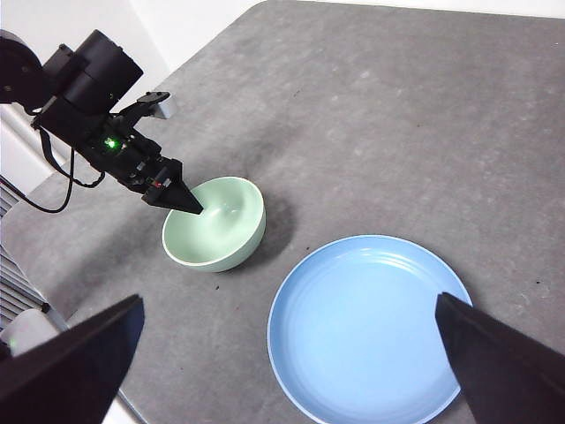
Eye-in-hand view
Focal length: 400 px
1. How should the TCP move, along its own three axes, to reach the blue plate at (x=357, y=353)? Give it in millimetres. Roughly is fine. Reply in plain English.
Looks like 66 millimetres to the right, 199 millimetres down and 208 millimetres forward.
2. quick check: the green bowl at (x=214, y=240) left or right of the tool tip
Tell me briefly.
Left, no doubt.
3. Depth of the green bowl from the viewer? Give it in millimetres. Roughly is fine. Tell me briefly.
Roughly 537 millimetres from the viewpoint.
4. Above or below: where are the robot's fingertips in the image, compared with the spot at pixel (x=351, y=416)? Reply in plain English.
In the image, the robot's fingertips are above the spot at pixel (x=351, y=416).
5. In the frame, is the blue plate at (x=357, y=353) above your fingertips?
No.
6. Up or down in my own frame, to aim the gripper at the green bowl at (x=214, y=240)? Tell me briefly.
The gripper should go down.
